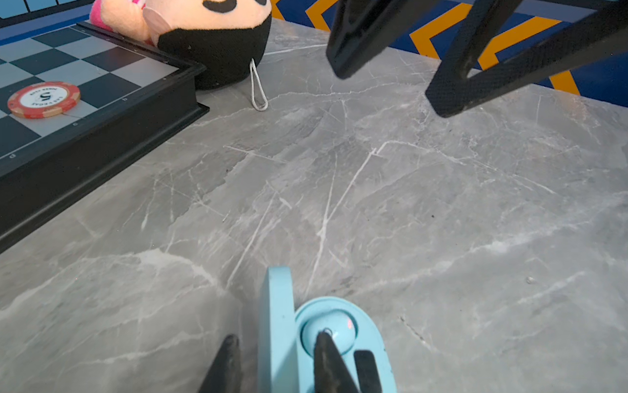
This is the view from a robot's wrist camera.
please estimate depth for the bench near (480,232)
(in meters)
0.218m

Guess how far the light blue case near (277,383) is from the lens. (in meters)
0.075m

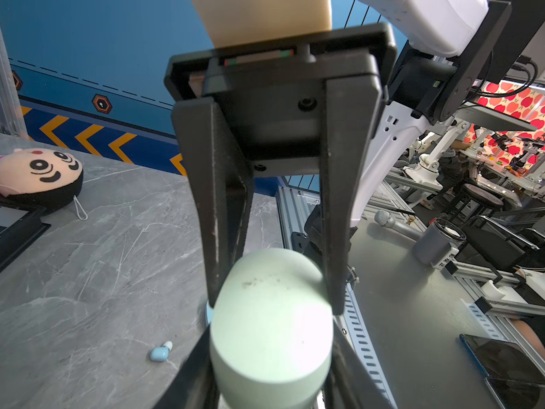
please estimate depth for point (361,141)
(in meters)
0.082m

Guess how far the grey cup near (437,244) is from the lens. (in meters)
0.620m

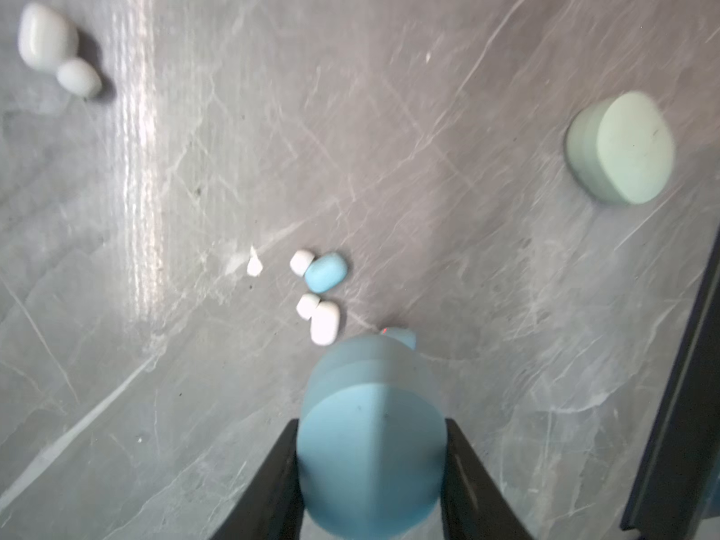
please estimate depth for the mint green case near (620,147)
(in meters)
0.148m

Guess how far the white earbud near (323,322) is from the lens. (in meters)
0.154m

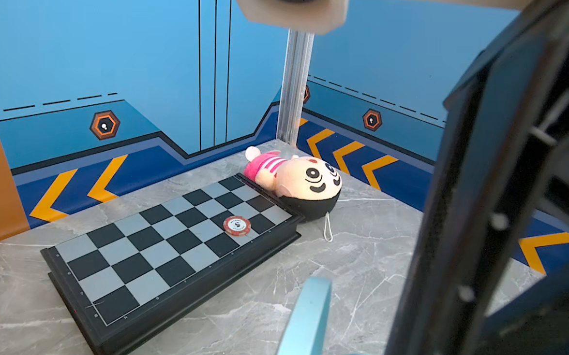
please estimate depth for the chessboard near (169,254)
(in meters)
0.403m

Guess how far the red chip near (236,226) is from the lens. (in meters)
0.466m

